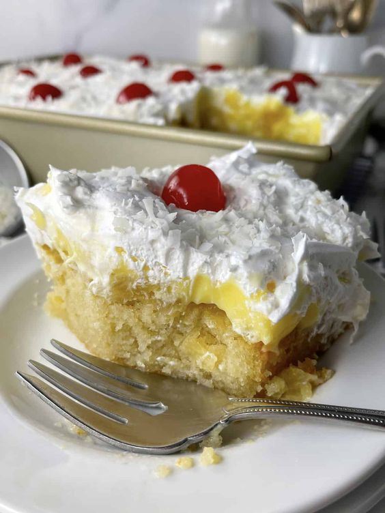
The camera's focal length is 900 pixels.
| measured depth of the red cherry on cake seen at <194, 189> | 26 cm |
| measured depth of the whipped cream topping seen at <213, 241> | 24 cm |
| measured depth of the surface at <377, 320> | 27 cm |
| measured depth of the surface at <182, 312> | 25 cm |
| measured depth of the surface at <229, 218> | 25 cm |
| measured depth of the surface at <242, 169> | 29 cm |
